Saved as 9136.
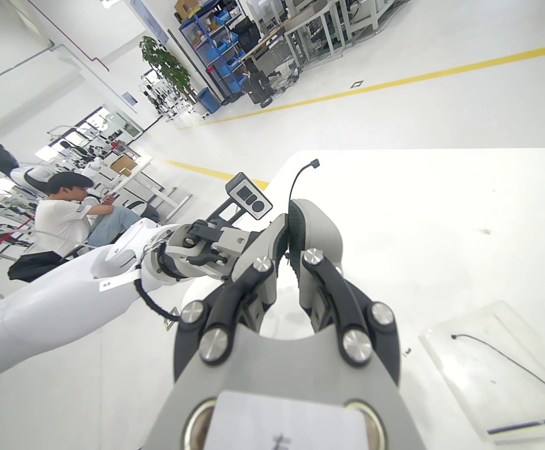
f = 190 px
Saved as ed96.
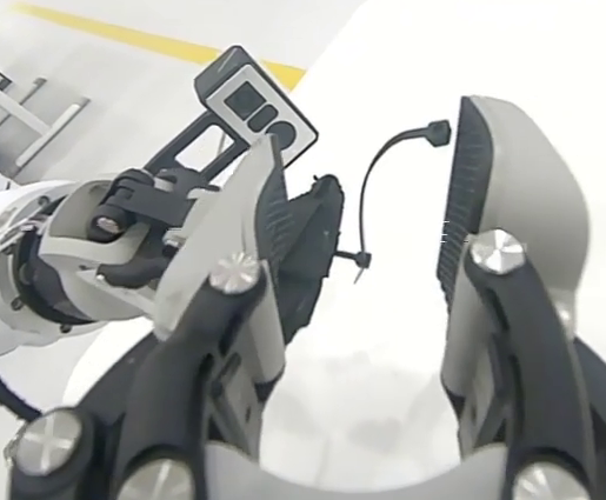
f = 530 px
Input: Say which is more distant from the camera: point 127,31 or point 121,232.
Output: Point 127,31.
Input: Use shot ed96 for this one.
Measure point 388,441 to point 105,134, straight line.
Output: 2.39 m.
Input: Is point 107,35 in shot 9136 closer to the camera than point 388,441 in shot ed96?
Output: No.
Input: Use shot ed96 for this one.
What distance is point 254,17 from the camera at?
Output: 2.32 m.
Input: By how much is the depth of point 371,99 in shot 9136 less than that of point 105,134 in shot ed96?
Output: 0.46 m.
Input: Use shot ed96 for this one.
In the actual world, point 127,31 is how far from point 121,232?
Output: 3.23 m.
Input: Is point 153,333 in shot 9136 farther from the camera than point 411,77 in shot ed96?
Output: Yes.
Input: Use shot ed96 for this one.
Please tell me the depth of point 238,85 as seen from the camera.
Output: 0.29 m.
